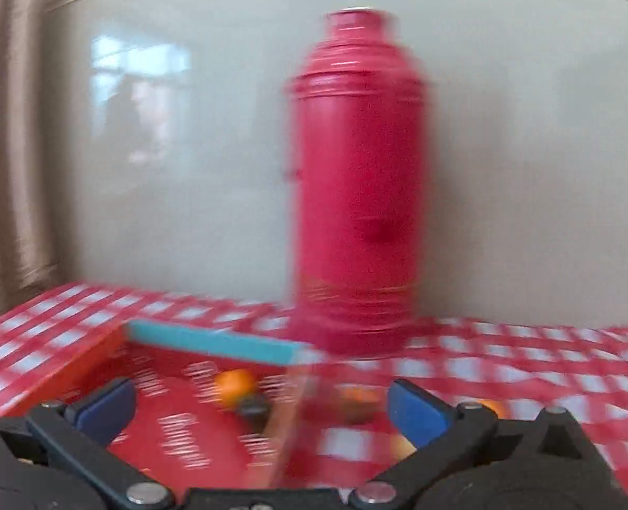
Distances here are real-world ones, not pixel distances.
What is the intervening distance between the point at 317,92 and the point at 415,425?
324mm

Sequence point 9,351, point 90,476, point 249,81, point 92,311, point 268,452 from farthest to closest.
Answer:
point 249,81 → point 92,311 → point 9,351 → point 268,452 → point 90,476

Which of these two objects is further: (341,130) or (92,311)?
(92,311)

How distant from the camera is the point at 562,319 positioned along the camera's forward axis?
0.49 meters

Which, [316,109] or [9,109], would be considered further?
[9,109]

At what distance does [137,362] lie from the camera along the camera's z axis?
1.084ft

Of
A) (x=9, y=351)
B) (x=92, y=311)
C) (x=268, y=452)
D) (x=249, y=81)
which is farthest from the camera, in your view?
(x=249, y=81)

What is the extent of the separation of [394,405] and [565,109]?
522 mm

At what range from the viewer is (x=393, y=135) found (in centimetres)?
33.6

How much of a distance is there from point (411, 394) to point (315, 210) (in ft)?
0.94

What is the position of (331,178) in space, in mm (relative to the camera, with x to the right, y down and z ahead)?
(17, -72, 367)

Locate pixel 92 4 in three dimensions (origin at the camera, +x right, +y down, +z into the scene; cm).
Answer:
(-36.8, -46.1, 50.3)

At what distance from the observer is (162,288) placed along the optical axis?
598 mm

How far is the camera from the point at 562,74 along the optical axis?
1.388 ft

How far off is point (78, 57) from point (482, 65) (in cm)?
64.3

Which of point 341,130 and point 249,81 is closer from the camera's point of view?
point 341,130

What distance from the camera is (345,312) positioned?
15.35 inches

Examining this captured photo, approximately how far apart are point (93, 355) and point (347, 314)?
0.24 metres

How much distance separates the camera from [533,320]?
1.654ft

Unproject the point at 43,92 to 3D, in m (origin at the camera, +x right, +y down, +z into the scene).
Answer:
(-0.492, -0.323, 0.554)

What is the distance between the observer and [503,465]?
2.33 inches

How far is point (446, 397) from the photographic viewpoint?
0.33 meters

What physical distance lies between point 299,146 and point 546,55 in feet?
1.27
